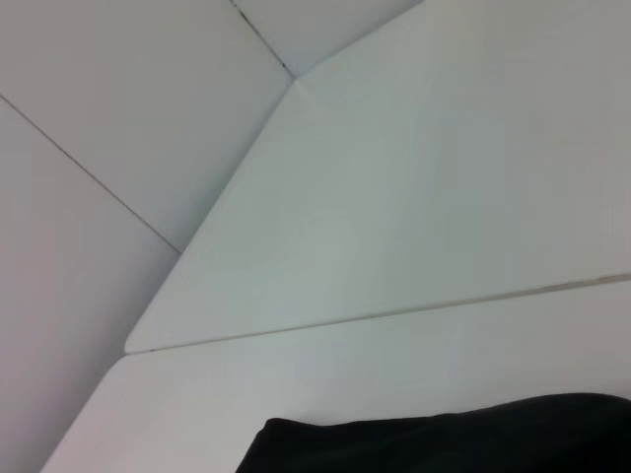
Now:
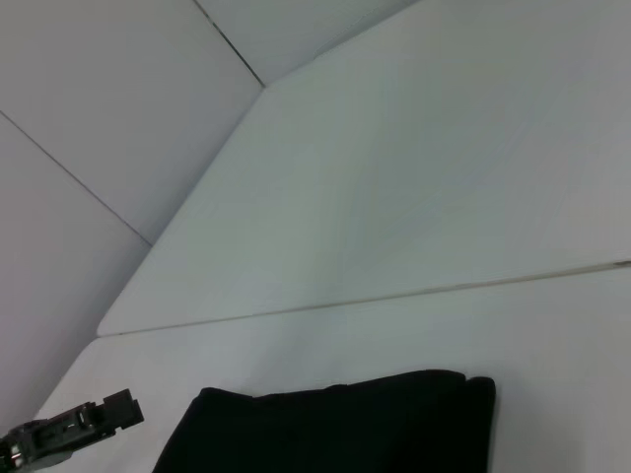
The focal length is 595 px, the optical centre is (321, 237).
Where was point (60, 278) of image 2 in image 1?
[82, 290]
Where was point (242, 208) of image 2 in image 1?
[283, 205]
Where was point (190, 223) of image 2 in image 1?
[223, 225]
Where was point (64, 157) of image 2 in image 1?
[83, 156]
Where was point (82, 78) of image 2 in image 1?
[100, 69]
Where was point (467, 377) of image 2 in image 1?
out of view
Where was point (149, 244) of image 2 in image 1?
[177, 251]
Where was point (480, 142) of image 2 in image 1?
[590, 107]
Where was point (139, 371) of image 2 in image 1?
[178, 395]
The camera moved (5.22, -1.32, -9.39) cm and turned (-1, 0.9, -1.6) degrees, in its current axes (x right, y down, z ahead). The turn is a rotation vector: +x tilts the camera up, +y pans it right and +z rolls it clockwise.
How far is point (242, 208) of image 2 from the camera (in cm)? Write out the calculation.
Match in image 1: (283, 205)
Lens distortion: small
With the camera's turn undone = (283, 205) rotated by (1, -0.9, 1.6) degrees = (275, 193)
Disparity in x = 275 - 242 = 33 px
Pixels from centre = 275 - 321 = -46 px
Depth = (focal length · move right - pixels from centre · move ahead) / disparity = (595 · 5.22 - (-46) · (-9.39)) / 33 = (3105.9 - 431.94) / 33 = 2673.96 / 33 = 81.0 cm
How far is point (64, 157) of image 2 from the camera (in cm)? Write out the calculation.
Match in image 1: (83, 156)
Lens distortion: small
With the camera's turn undone = (83, 156) rotated by (1, -0.9, 1.6) degrees = (74, 138)
Disparity in y = 138 - 157 = -19 px
Pixels from centre = 138 - 237 = -99 px
Depth = (focal length · move down - pixels from centre · move ahead) / disparity = (595 · (-1.32) - (-99) · (-9.39)) / (-19) = (-785.4 - 929.61) / (-19) = -1715.01 / (-19) = 90.3 cm
